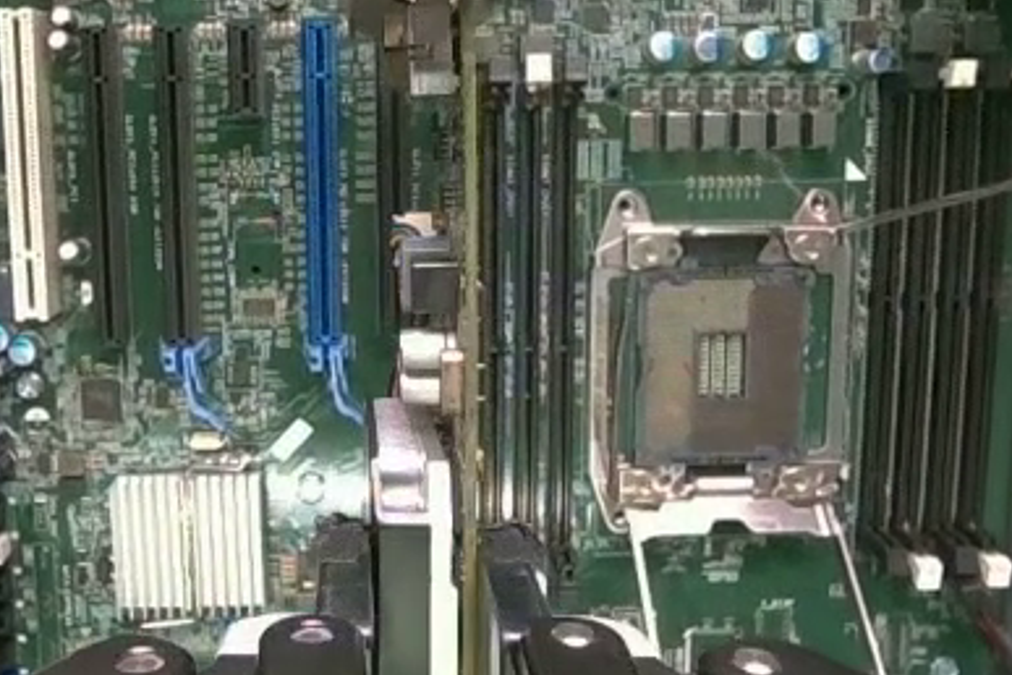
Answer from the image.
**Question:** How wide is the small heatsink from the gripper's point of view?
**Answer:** About 1.8 in

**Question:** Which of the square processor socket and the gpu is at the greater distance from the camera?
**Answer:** The square processor socket

